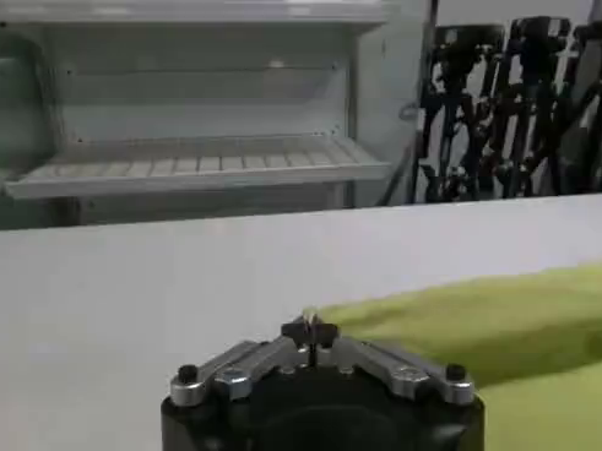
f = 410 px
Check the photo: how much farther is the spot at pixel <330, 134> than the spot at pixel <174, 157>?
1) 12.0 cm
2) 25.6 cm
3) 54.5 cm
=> 2)
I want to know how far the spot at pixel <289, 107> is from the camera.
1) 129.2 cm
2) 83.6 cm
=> 1)
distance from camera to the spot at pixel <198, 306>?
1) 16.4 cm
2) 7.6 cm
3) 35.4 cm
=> 3)
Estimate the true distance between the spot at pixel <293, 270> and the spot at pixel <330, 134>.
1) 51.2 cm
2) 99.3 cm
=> 2)
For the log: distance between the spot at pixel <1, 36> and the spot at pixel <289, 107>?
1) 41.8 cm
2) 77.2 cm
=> 2)
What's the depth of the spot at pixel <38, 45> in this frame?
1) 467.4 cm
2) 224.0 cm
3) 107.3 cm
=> 3)
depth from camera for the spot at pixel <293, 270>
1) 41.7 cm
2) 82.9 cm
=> 1)
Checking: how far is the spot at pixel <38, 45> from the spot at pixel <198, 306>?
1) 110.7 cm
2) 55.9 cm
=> 1)
